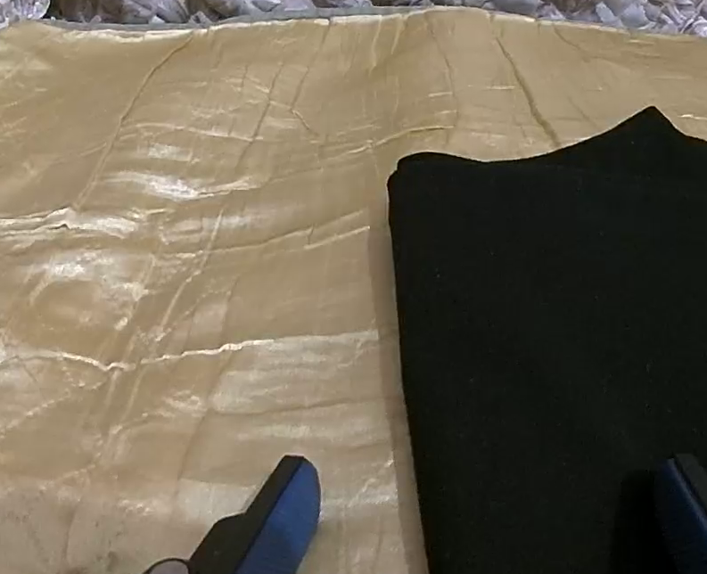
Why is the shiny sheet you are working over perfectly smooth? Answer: It isn't smooth; it's creased and wrinkled.
Let me know the depth of the gold sheet @ (73,274). (Unit: centimeters) Round it. Answer in JSON. Answer: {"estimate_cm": 20}
Can you measure the gold sheet @ (73,274) to point (615,299) in centimeters? Round it. Answer in JSON. Answer: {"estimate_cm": 19}
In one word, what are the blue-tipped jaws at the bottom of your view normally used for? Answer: Gripping
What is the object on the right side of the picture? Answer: It is a piece of black fabric that looks folded.
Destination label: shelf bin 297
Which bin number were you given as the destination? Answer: Bin 297
depth of point (615,299)
(Unit: centimeters) Round it. Answer in JSON. Answer: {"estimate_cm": 13}
